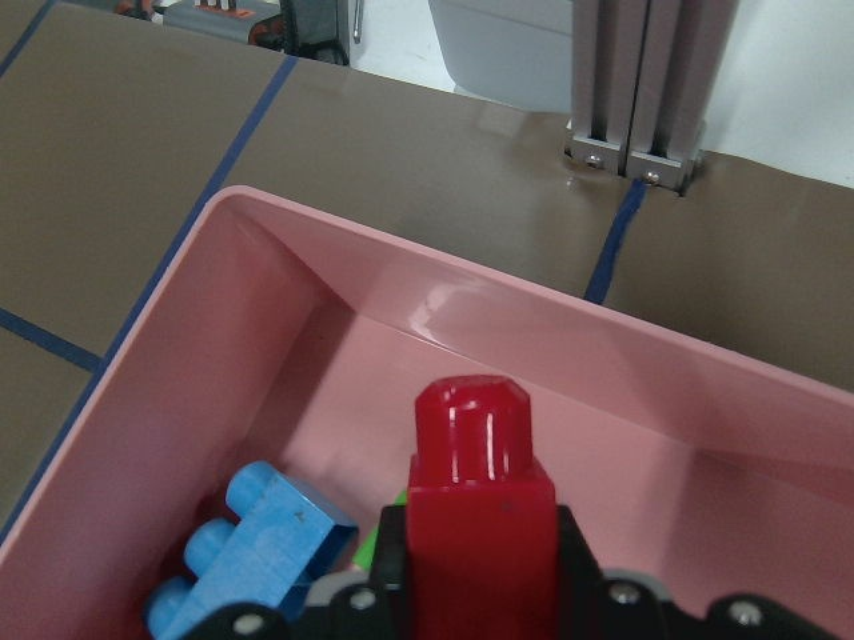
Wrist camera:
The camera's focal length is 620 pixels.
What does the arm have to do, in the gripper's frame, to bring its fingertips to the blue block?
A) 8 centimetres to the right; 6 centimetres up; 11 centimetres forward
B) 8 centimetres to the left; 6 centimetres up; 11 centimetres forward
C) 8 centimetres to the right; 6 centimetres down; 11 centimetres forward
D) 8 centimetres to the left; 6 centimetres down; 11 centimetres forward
D

